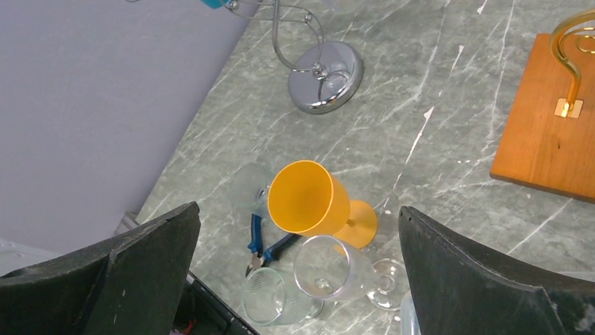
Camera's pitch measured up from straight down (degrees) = 37
